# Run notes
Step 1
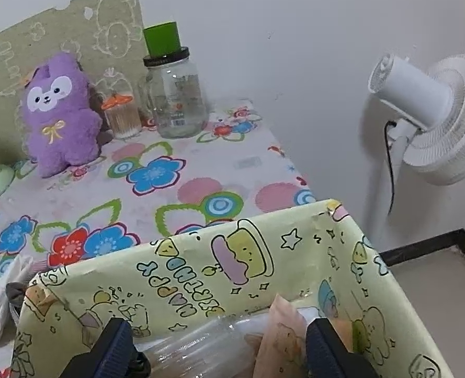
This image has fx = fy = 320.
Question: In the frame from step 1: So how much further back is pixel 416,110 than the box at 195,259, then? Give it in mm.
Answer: 346

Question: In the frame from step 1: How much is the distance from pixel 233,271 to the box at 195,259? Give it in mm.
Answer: 25

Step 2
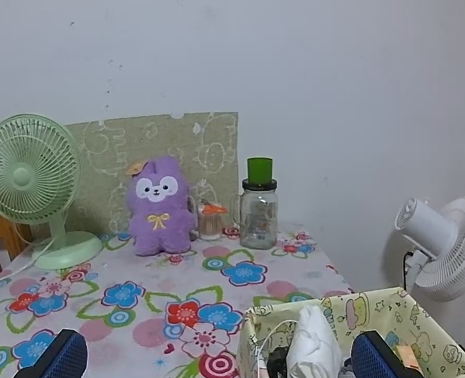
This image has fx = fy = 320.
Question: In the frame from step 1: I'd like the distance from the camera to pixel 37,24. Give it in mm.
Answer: 471

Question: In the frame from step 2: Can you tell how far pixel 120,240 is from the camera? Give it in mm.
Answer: 718

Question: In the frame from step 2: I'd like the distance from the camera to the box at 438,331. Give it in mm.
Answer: 249

